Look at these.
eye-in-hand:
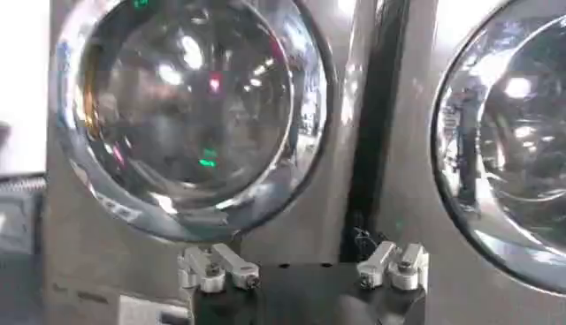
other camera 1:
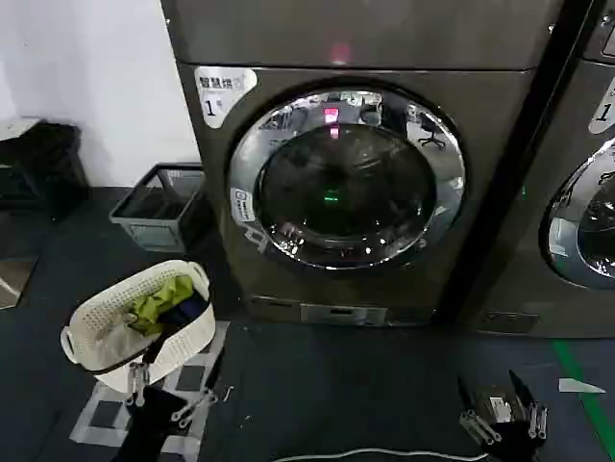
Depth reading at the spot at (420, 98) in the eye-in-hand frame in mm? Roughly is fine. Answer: 560 millimeters.
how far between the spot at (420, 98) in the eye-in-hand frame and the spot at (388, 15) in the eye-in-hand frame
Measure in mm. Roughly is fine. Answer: 176 millimeters.
